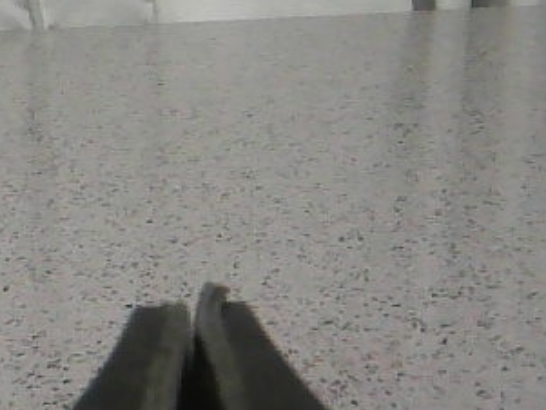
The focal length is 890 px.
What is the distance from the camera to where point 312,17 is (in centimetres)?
68.1

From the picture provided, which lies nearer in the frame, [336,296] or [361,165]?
[336,296]

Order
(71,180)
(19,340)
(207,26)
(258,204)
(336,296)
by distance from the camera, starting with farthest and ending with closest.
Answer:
1. (207,26)
2. (71,180)
3. (258,204)
4. (336,296)
5. (19,340)

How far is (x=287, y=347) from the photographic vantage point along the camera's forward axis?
0.28 m

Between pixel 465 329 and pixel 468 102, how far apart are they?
22.1cm

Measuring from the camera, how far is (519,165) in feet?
1.34

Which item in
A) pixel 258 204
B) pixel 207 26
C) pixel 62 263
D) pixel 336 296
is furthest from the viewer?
pixel 207 26

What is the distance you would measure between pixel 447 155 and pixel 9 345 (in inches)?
8.87

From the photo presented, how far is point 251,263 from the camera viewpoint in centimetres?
33.1

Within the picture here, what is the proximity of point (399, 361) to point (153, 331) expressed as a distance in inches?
6.93

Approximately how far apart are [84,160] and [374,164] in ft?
0.46

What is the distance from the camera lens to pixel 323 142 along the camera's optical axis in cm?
44.1

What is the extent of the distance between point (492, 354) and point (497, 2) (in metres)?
0.49

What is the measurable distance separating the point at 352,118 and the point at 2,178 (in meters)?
0.18

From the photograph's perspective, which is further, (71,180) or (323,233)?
(71,180)

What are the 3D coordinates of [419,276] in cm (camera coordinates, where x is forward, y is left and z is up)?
(32.1, -5.1, -2.5)

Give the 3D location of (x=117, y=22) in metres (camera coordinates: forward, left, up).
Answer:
(0.678, 0.121, 0.142)

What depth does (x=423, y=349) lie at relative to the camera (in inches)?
11.09

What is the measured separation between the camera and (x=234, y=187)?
1.293 feet

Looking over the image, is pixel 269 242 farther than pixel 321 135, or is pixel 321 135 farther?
pixel 321 135

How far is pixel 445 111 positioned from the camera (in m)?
0.48

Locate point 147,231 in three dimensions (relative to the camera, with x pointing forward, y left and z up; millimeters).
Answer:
(358, 51, -11)

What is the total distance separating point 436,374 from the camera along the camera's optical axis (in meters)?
0.27
